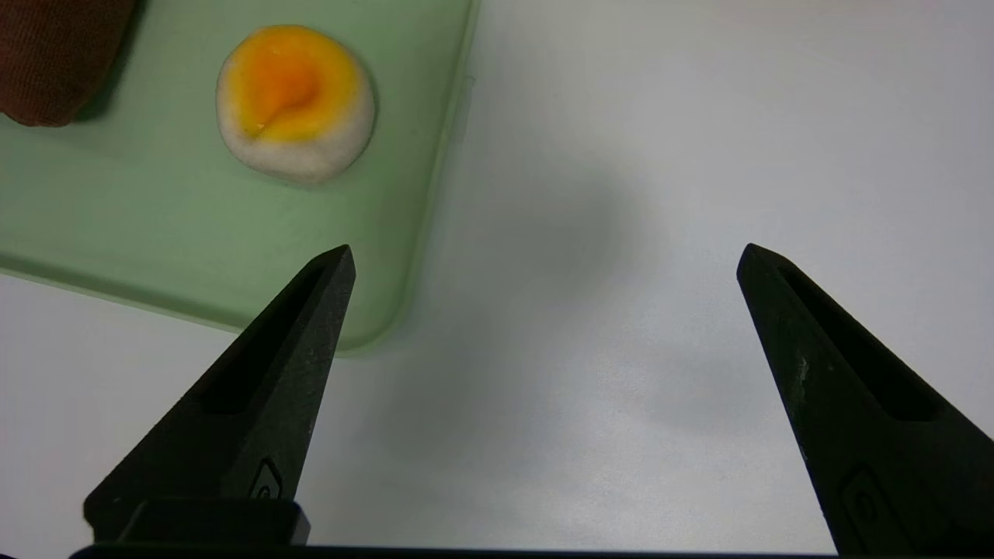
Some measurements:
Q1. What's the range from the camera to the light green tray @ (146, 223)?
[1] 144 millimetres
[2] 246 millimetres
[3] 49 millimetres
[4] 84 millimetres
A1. 2

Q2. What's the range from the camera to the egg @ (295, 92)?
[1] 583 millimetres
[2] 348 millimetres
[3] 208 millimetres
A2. 3

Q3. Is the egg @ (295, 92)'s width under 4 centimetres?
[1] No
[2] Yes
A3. 1

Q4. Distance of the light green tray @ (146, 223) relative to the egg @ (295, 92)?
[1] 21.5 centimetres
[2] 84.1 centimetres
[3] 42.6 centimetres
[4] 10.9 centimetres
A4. 4

